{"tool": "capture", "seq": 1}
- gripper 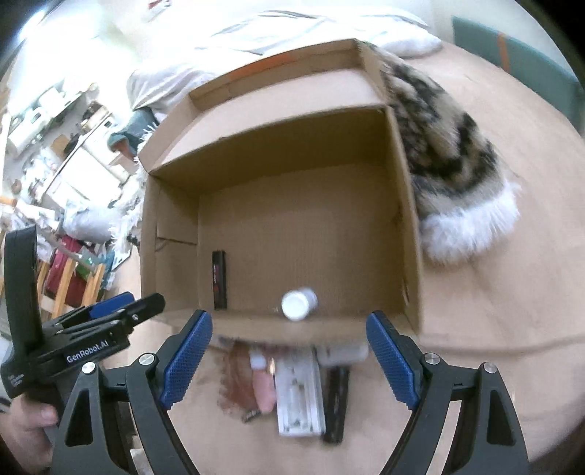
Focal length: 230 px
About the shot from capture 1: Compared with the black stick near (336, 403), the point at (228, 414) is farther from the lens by 0.033 m.
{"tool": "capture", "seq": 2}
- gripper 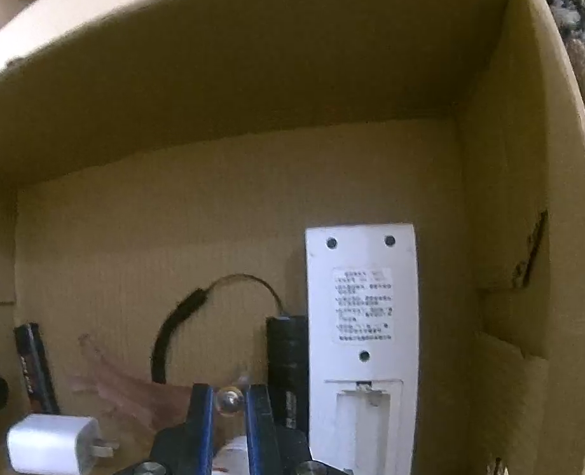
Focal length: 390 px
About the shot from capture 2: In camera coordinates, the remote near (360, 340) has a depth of 0.146 m.
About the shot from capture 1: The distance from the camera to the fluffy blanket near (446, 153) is 0.202 m.
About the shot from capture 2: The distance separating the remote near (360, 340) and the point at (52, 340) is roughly 0.182 m.
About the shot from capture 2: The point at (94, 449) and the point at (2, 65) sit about 0.187 m from each other.
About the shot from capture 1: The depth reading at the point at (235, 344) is 0.258 m.
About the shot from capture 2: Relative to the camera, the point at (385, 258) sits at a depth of 0.149 m.
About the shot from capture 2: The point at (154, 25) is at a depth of 0.098 m.
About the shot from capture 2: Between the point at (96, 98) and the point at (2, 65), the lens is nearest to the point at (2, 65).
